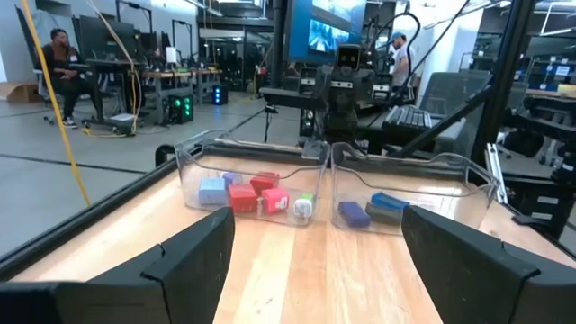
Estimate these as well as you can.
<question>what's the forward distance to the red block seen at (240, 192) from the fingertips along the gripper's pointing direction
Answer in inches. Write numbers in words.</question>
<answer>Thirteen inches.</answer>
<question>Along the approach axis only, how far from the fingertips to the tray seen at (268, 187) in inches? Write numbers in words.</question>
<answer>Fifteen inches.</answer>
<question>So is the red block seen at (240, 192) left of the fingers, or right of them?</question>
<answer>Left.</answer>
<question>gripper to the tray seen at (268, 187): go left or go right?</question>
<answer>Left.</answer>
